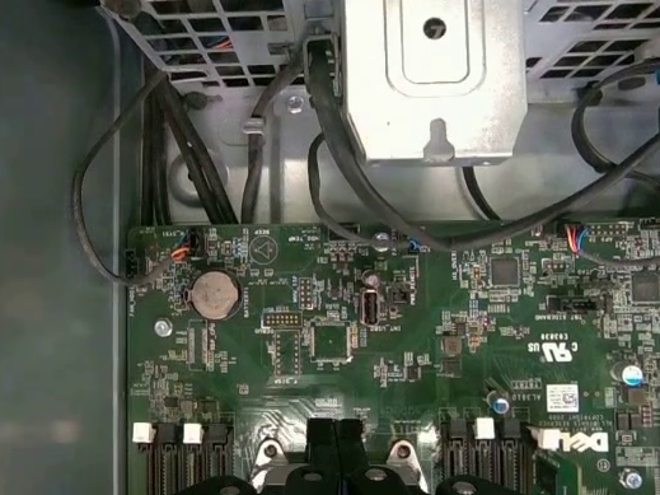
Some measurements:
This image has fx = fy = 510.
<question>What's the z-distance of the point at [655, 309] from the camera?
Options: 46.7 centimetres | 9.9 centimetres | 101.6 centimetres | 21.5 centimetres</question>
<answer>21.5 centimetres</answer>
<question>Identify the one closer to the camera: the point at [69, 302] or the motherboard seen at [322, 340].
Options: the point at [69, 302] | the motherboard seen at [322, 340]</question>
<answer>the point at [69, 302]</answer>
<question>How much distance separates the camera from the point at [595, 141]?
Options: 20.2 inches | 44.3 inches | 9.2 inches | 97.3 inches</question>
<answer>9.2 inches</answer>
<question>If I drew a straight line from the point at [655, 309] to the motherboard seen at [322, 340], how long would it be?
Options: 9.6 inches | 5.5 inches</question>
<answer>5.5 inches</answer>
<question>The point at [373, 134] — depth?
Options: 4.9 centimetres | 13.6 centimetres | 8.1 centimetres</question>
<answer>13.6 centimetres</answer>
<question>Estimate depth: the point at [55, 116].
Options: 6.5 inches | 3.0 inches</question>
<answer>6.5 inches</answer>
